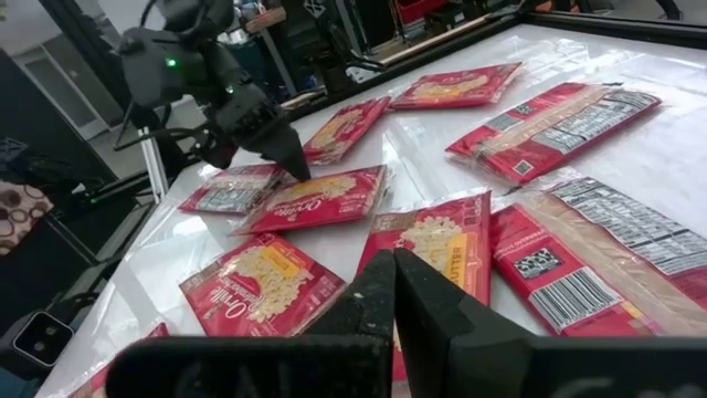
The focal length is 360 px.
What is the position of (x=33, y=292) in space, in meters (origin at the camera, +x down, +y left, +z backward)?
(0.558, 1.970, -2.176)

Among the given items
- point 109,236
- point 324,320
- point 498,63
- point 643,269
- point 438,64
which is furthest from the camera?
point 109,236

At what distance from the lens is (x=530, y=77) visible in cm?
45.5

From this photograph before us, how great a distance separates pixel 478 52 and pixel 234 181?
1.490 feet

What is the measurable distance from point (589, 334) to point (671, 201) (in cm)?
12.8

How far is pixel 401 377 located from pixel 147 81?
36.5 cm

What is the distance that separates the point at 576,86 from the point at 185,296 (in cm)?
44.4

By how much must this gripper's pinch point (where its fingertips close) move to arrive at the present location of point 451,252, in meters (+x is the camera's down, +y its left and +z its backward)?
(0.017, -0.056, -0.138)

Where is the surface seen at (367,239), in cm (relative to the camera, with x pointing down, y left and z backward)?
(3.2, -1.1, -30.5)

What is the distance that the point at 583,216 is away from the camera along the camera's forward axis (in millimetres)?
234

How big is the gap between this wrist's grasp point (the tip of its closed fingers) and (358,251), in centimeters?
20.3

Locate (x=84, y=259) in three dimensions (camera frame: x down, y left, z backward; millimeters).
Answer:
(427, 1999, -2623)

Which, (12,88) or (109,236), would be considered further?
(109,236)

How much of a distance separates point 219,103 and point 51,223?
2.869 metres

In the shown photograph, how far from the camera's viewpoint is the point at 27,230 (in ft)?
7.402

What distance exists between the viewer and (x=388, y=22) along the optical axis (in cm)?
336.0

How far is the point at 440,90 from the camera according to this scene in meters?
0.501

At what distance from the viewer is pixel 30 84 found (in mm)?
2735

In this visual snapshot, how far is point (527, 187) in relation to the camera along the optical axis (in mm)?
287

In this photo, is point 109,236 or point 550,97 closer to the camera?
point 550,97

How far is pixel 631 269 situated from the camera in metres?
0.190

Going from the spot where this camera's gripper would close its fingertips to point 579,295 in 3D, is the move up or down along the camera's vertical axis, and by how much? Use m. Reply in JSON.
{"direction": "down", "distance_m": 0.032}

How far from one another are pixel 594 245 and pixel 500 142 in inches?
5.95

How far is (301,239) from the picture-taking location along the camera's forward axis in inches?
14.11

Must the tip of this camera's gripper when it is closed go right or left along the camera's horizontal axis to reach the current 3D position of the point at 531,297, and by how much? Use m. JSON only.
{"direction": "right", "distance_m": 0.090}

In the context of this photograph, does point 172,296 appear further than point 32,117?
No

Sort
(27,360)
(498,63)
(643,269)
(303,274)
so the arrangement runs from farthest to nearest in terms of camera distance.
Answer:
(498,63) → (27,360) → (303,274) → (643,269)
